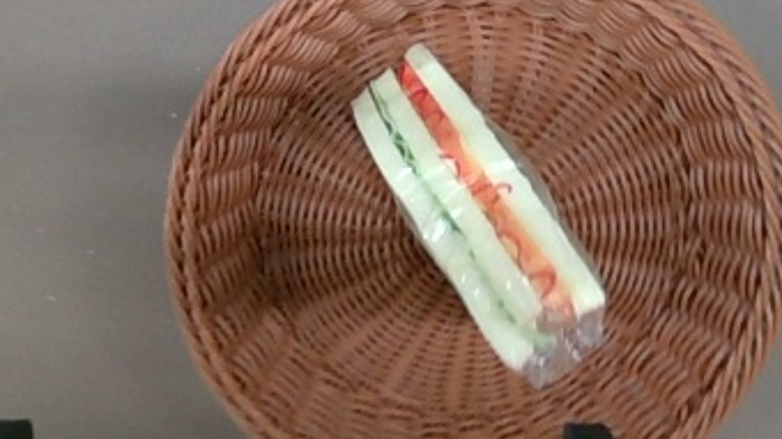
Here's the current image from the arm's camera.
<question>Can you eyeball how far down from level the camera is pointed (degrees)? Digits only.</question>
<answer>73</answer>
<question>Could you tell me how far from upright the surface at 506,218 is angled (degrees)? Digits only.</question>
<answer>51</answer>
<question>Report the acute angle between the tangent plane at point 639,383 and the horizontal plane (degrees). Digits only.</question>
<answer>55</answer>
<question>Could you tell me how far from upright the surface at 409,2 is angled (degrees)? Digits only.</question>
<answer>31</answer>
